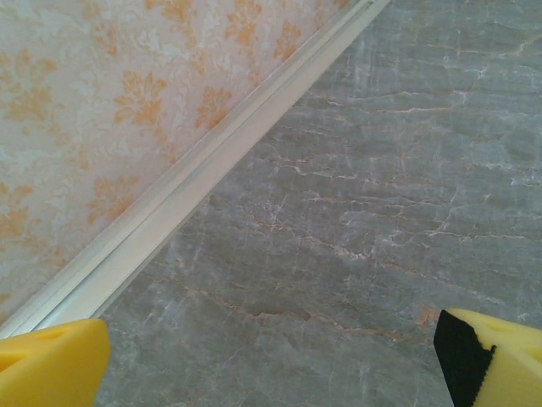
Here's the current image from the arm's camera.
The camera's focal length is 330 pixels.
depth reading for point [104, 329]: 9.4 cm
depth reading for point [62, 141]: 24.6 cm
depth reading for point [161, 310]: 21.2 cm
